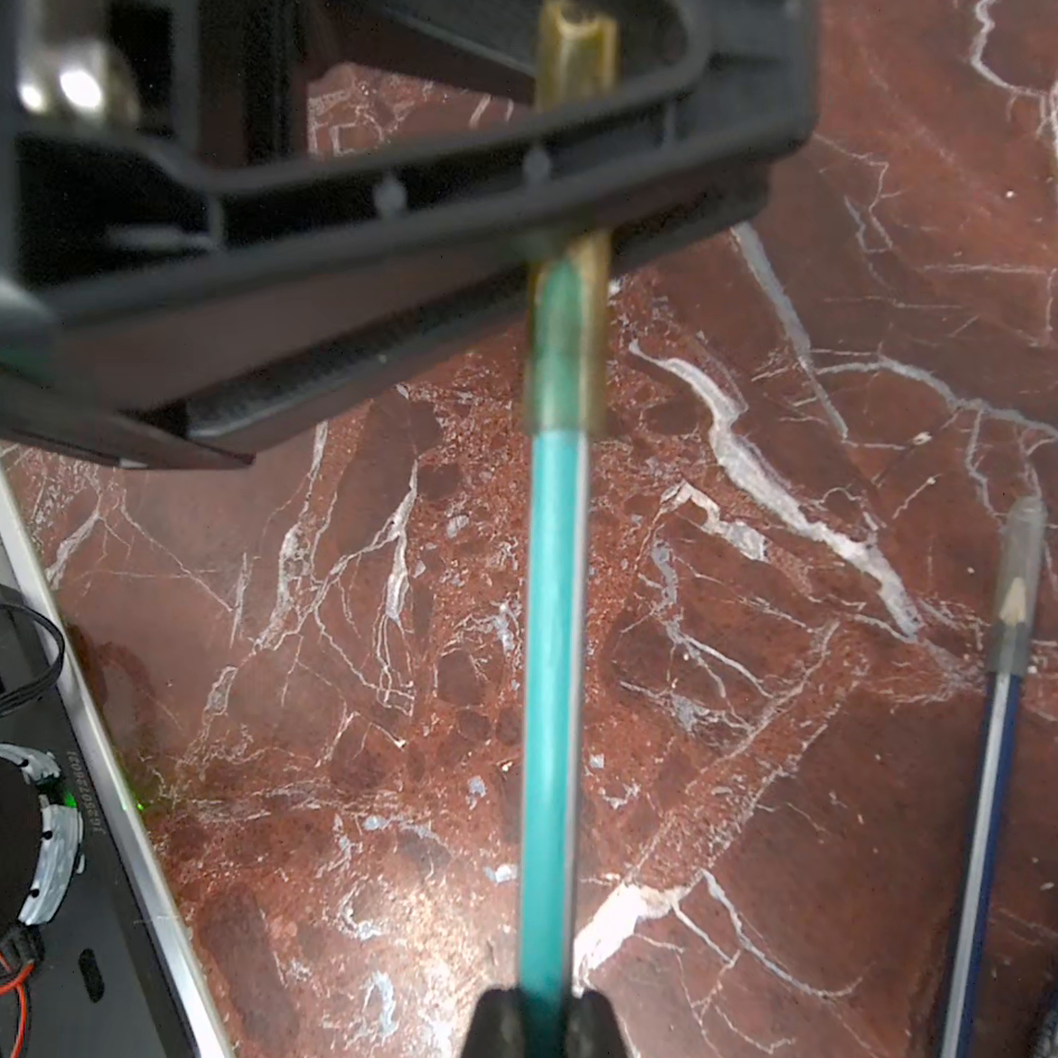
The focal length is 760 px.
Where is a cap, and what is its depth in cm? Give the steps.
Pixel: (1027, 518)
Edges: (1006, 673), (1027, 496)
Apparent size = √((1027 - 1006)² + (673 - 496)²) = 178 px
Real size ≈ 4.7 cm
Depth = focal length · real size / apparent size = 760 · 4.7 / 178 = 20.1 cm
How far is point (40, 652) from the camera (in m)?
0.289
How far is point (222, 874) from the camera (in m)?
0.245
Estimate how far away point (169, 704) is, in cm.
27.1
